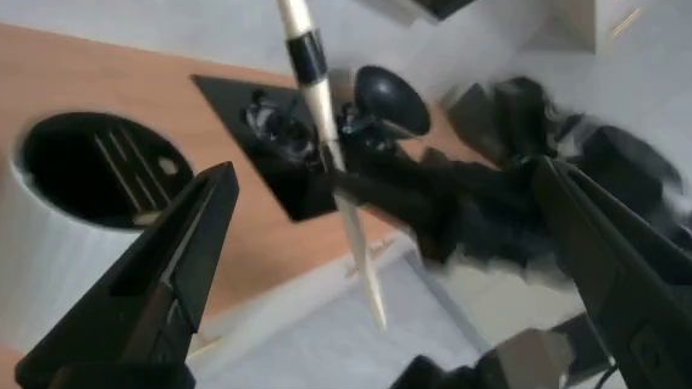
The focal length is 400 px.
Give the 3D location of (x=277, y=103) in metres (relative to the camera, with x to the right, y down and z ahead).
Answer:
(-0.170, -0.227, 0.995)

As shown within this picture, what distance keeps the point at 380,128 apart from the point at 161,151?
0.83 m

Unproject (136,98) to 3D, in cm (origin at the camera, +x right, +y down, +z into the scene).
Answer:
(-36.3, -16.7, 69.5)

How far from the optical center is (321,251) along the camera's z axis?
76.5cm

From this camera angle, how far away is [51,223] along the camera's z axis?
0.896 ft

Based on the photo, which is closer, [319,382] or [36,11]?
[36,11]

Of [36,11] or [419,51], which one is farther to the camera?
[419,51]

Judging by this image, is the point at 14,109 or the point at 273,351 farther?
the point at 273,351

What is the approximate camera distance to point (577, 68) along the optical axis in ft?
5.82

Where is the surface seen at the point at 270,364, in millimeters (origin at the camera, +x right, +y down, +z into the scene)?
(-264, 591, 1400)

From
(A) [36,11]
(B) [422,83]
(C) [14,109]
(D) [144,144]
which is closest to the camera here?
(D) [144,144]

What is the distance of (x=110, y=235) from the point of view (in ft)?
0.94

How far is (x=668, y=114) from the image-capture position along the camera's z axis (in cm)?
162.0

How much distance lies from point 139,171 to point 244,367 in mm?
1153

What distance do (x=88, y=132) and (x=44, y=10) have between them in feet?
1.75

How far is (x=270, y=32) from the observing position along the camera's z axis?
0.99 metres

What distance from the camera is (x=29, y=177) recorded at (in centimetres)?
27.5

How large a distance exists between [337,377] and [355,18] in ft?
4.16

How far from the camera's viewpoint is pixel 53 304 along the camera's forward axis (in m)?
0.33

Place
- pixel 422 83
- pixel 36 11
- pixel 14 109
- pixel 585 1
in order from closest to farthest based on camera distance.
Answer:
1. pixel 14 109
2. pixel 36 11
3. pixel 585 1
4. pixel 422 83

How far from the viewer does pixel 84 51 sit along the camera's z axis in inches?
27.07

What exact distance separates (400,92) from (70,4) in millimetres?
869

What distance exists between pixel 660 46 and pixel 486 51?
706 mm
